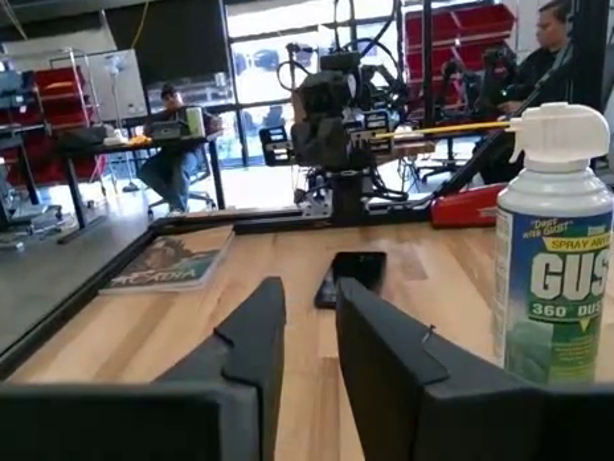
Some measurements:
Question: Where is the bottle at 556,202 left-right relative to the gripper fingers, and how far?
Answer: 6.2 in right or so.

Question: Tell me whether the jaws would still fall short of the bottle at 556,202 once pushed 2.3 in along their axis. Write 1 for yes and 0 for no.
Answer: 1

